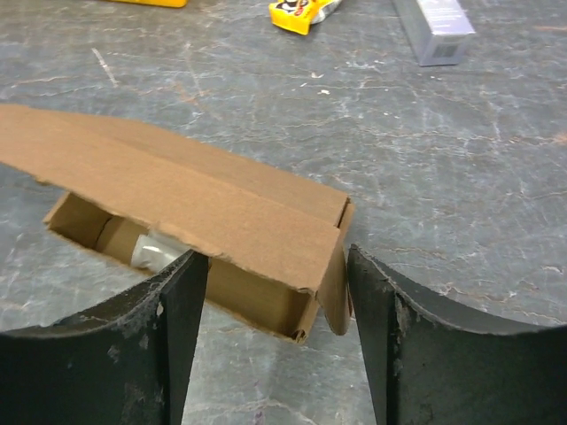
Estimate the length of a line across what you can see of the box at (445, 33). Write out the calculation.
Actual size ≈ 7.3 cm
Edge pixels: (406, 33), (474, 33)
Size in the image = 474 − 406 = 68 px
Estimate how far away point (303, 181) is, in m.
0.242
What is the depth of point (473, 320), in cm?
7.3
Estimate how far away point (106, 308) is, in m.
0.085
